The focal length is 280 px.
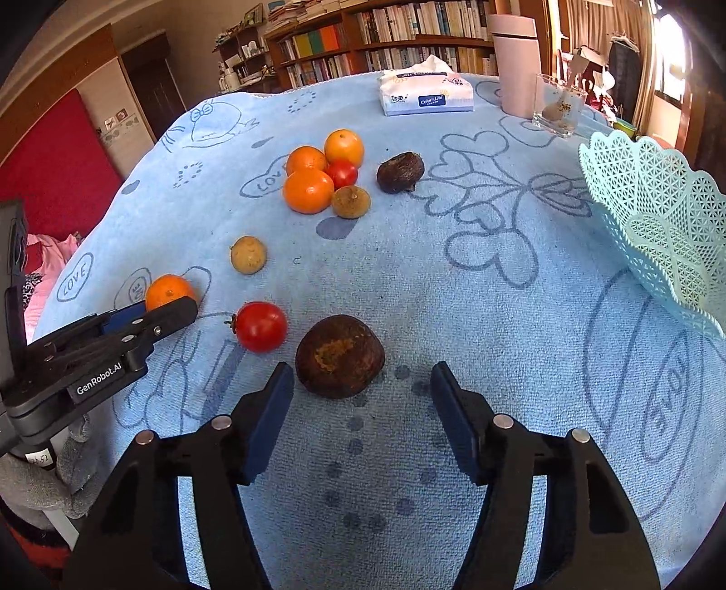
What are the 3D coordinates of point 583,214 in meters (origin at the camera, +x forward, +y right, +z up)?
(0.162, 0.179, 0.066)

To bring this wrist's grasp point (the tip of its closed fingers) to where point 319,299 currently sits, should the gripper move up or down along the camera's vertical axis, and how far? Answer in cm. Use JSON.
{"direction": "up", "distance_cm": 3.5}

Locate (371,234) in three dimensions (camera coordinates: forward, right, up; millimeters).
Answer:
(187, 8, 43)

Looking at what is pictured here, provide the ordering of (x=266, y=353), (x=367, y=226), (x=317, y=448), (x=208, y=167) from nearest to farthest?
(x=317, y=448)
(x=266, y=353)
(x=367, y=226)
(x=208, y=167)

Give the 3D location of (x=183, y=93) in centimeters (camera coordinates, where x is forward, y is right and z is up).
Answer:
(302.7, -296.8, 342.8)

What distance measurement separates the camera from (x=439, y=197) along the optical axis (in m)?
0.196

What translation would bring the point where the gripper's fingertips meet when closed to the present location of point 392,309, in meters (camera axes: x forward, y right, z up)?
(0.021, 0.017, 0.030)

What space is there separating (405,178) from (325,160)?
80 mm

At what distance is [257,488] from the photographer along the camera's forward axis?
0.328 ft

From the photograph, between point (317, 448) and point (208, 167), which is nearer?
point (317, 448)

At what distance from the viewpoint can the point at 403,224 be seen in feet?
0.615

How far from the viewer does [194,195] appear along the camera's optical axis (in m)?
0.291

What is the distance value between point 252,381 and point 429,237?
0.139m

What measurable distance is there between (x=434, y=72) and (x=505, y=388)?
15.77 inches

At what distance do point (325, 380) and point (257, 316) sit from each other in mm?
51

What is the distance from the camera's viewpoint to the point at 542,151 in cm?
21.7

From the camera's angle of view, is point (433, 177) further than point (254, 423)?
Yes

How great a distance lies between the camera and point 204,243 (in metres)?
0.224

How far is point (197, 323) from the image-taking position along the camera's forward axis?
170 mm

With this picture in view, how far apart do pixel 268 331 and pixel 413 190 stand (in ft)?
0.501

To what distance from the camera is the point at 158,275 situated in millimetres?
215

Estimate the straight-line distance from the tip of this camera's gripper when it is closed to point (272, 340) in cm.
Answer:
5.0

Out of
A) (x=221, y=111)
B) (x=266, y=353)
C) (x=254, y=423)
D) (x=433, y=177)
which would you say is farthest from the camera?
(x=221, y=111)

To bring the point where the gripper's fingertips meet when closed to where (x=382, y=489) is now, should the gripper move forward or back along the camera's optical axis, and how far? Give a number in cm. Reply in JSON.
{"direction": "back", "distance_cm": 3.5}

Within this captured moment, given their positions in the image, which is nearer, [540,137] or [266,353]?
[266,353]

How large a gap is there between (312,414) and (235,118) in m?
0.541

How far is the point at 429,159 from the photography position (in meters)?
0.232
